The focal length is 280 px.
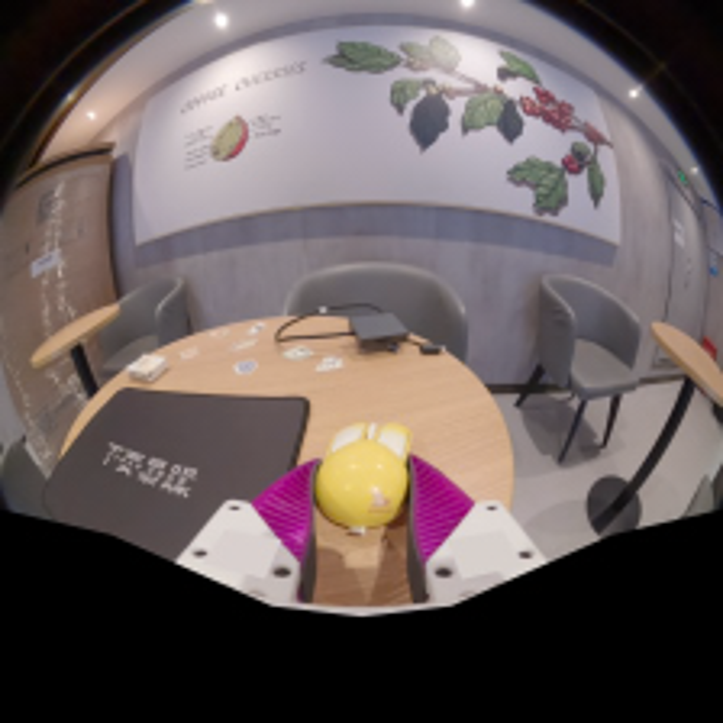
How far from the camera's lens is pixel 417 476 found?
0.426ft

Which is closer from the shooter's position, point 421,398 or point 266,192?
point 421,398

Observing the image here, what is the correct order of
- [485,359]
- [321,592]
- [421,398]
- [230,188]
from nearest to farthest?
[321,592] < [421,398] < [230,188] < [485,359]

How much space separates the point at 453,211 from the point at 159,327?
1473 millimetres

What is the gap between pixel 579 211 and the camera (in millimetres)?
960

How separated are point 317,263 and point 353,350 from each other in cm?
103.1

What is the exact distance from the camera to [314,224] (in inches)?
47.26

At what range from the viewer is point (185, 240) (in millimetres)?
1248

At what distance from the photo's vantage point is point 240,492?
179 mm

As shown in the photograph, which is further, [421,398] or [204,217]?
[204,217]

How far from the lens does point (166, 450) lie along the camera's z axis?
0.208m

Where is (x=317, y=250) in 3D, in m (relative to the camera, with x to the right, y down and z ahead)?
(-0.209, -0.525, 1.265)

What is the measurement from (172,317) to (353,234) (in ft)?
3.254

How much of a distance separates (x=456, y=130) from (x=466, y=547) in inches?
55.10

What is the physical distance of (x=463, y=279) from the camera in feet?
4.197

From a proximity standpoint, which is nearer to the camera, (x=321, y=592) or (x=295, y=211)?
(x=321, y=592)

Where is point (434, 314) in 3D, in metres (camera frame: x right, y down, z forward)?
(0.268, -0.170, 1.017)

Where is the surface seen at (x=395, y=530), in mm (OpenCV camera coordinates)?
(22, 111, 159)

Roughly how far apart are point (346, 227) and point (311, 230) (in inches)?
6.65

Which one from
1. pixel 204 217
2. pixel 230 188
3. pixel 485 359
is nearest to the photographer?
pixel 230 188

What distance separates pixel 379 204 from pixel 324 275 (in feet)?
1.450

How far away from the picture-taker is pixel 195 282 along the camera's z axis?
4.513 feet

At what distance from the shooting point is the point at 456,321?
0.875m
